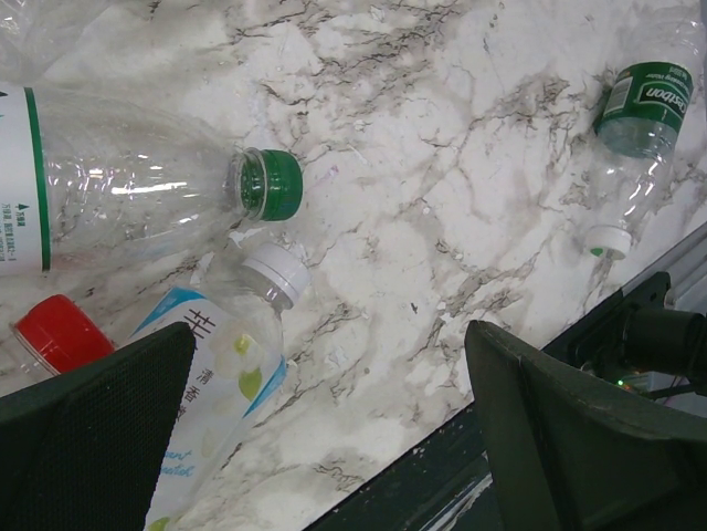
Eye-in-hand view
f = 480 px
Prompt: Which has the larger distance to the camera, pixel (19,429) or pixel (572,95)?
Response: pixel (572,95)

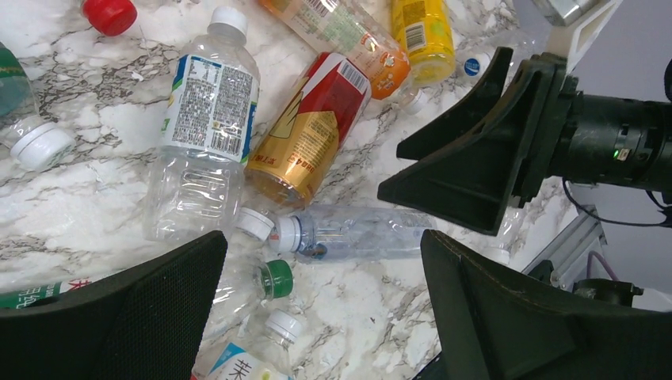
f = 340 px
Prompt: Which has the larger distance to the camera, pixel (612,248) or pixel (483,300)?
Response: pixel (612,248)

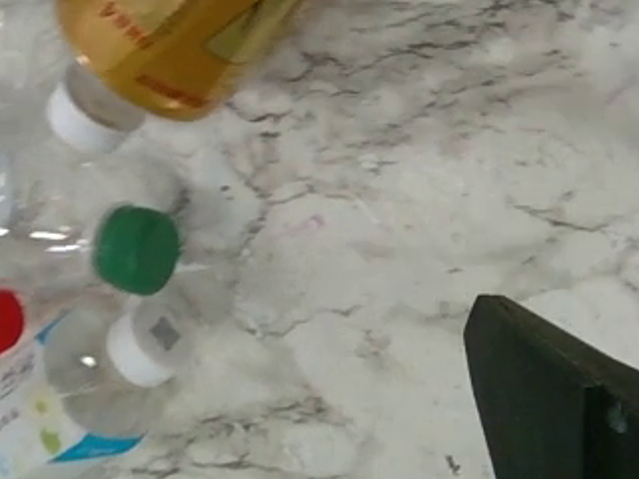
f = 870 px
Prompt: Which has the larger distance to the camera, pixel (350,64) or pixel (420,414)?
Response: pixel (420,414)

